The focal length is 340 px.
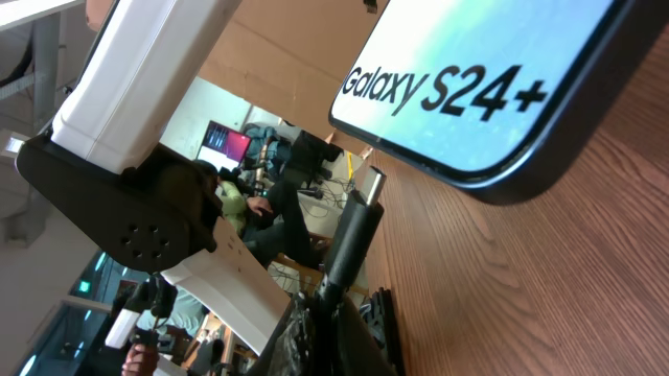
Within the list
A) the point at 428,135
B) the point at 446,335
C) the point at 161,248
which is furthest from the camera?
the point at 446,335

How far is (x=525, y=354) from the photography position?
32.4 centimetres

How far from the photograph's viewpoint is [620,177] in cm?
31.1

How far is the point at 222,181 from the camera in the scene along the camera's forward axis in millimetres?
2124

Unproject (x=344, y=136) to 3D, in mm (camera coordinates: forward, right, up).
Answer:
(831, 31, 122)

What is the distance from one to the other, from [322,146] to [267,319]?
322.5 centimetres

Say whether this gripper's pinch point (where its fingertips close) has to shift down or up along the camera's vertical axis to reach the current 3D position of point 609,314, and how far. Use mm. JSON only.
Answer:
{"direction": "down", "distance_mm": 71}

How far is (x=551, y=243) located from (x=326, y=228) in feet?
8.606

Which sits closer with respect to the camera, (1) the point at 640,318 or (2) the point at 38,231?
(1) the point at 640,318

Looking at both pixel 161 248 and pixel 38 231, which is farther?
pixel 38 231

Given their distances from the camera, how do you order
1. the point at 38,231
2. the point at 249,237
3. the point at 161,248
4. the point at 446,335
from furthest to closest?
the point at 38,231 → the point at 249,237 → the point at 446,335 → the point at 161,248

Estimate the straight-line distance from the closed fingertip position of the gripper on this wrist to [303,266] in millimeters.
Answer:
1919

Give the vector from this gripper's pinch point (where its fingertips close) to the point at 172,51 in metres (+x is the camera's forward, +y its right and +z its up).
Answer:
(0.115, -0.099, 0.119)

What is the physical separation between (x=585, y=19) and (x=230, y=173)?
7.268 ft

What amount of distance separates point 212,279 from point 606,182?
0.377 metres

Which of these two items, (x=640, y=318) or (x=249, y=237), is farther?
(x=249, y=237)

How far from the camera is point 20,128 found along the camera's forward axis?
126.37 inches

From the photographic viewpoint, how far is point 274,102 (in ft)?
2.572

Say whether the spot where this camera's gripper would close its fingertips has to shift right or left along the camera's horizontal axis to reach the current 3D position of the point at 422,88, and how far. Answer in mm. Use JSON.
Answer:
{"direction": "right", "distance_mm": 18}

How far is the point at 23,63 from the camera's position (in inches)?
112.53

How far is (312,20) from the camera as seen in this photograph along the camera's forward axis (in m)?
0.721

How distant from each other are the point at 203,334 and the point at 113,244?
5.990 feet

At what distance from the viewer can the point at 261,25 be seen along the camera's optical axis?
71.9 cm

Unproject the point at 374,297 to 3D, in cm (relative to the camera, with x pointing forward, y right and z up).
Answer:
(55.2, 7.0, -18.1)

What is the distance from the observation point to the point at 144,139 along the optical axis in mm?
233

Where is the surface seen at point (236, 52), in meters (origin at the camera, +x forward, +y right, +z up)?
(0.736, -0.206, 0.291)
